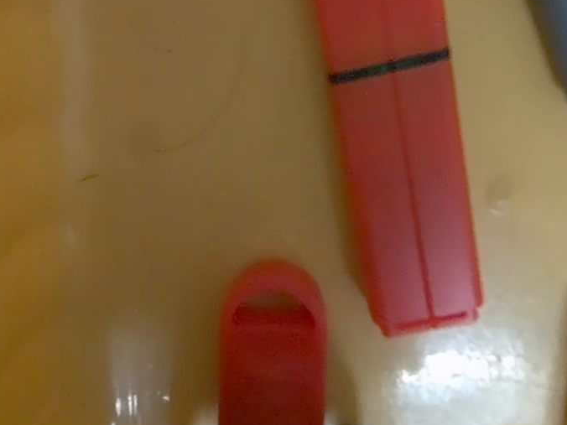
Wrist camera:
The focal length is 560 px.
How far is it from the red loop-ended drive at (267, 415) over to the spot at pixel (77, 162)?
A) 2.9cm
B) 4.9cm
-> B
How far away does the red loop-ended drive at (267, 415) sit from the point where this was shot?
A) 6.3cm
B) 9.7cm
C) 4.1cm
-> B
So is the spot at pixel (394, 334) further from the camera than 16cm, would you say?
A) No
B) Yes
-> A
